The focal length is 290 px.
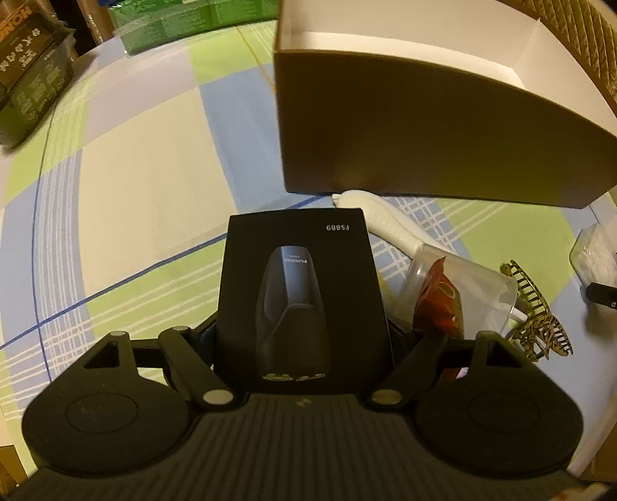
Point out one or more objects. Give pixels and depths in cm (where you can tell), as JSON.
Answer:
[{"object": "white tube", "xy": [385, 220], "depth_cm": 19.2}, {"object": "clear cup", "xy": [474, 293]}, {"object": "big brown box", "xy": [424, 127], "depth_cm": 13.6}, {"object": "black shaver box", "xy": [301, 285], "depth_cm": 10.7}, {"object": "green box", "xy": [185, 19], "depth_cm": 26.4}, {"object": "red snack packet", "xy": [440, 300], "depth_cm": 13.2}]

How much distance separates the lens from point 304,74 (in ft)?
0.352

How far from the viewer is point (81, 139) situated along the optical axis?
23.6 centimetres

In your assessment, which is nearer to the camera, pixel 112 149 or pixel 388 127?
pixel 388 127

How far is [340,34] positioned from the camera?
0.944ft

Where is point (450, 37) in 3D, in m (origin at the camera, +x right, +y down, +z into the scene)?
(0.195, -0.278, 0.269)

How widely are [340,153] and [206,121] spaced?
147 mm

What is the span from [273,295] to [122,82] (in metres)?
0.354

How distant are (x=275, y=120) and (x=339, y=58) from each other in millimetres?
148

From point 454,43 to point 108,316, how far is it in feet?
1.610

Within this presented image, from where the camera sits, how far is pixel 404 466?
3.8 centimetres

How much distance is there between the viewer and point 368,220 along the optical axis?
19.6 centimetres

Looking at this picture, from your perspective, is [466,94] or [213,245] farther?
[213,245]

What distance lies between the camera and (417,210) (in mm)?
210

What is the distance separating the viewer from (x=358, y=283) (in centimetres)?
12.0

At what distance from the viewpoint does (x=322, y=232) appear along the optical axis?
13.5 centimetres

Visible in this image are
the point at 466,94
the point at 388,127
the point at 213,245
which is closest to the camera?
the point at 466,94

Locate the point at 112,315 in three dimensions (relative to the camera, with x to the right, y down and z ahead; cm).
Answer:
(-14.4, 5.2, 17.8)
